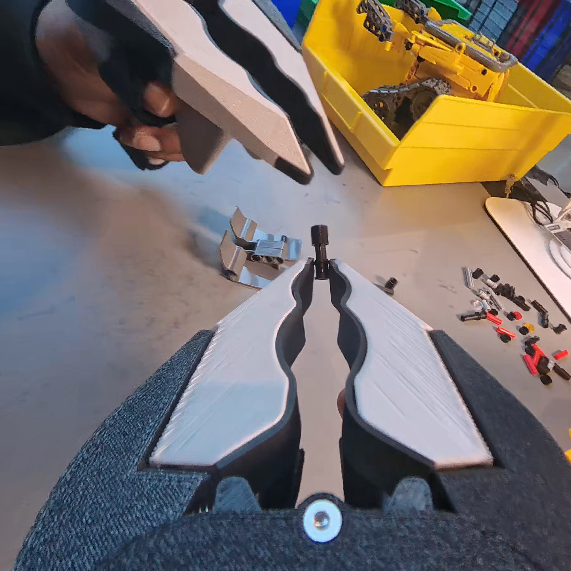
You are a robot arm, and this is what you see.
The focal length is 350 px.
Query: What's the depth to the surface at (101,115)? In cm, please. Just the number.
Result: 23.4
Query: What depth does the camera see the surface at (409,324) at? In cm, please. Just the number.
Result: 9.4
Query: Which of the surface at (520,480) and the surface at (305,212) is the camera farther from?
Result: surface at (305,212)
Query: how far apart the surface at (101,115) and the surface at (409,324)
In cm, please. Just the number.
Result: 23.3
Query: Quick one: depth of the surface at (457,458)? In cm, please. Just the number.
Result: 6.0
Query: Which of the surface at (125,307) and the surface at (243,431) is the camera farther from?
Result: surface at (125,307)
